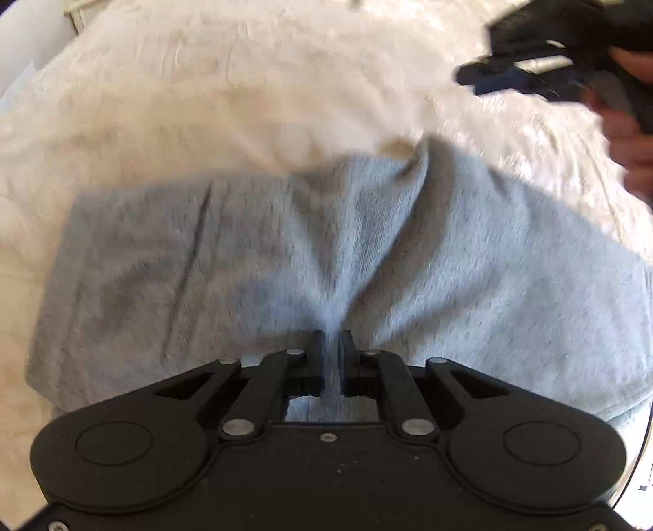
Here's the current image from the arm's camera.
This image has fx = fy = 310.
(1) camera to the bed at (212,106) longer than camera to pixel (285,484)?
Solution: Yes.
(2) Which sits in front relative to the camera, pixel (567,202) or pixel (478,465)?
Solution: pixel (478,465)
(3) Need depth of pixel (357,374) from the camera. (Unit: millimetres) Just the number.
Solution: 100
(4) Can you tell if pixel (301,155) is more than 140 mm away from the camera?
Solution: Yes.
